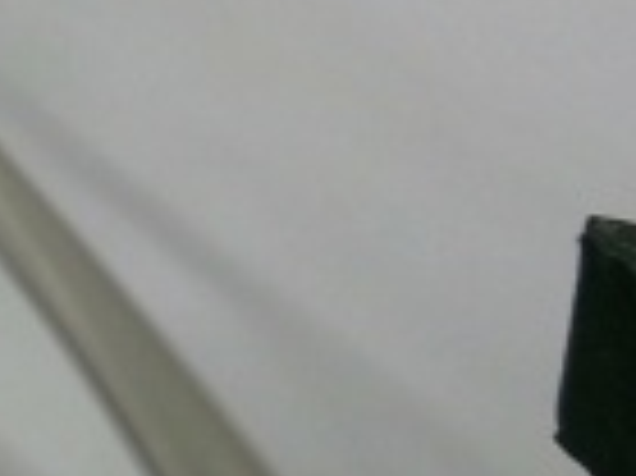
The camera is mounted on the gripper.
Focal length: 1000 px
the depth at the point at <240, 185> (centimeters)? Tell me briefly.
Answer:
The depth of the point at <240, 185> is 30.9 cm.
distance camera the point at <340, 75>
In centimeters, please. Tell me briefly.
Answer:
From where the picture was taken, the point at <340, 75> is about 35.2 cm away.
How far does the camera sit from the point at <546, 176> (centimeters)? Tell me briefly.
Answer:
The camera is separated from the point at <546, 176> by 32.7 cm.
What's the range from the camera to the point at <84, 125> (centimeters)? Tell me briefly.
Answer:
In camera coordinates, the point at <84, 125> has a depth of 32.0 cm.
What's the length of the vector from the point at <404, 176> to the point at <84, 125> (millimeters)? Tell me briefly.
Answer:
As the crow flies, the point at <404, 176> to the point at <84, 125> is 104 mm.
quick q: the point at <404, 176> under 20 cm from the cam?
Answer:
Nope.
